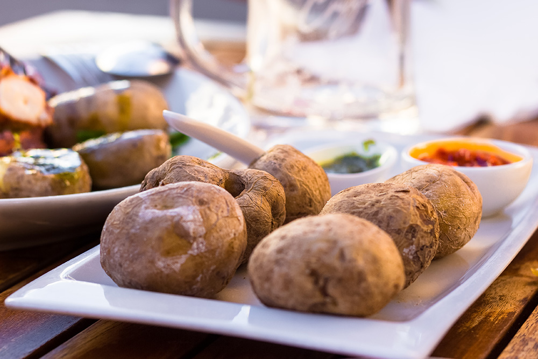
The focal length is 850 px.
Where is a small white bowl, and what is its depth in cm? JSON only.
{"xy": [486, 177], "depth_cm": 41.6}
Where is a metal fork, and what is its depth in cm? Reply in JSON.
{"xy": [78, 64], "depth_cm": 65.3}
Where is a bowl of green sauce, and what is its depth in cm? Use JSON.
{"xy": [355, 162], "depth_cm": 48.4}
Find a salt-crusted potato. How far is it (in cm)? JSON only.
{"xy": [327, 266], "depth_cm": 30.3}
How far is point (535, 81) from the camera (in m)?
0.650
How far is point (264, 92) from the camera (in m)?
0.677
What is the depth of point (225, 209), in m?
0.331
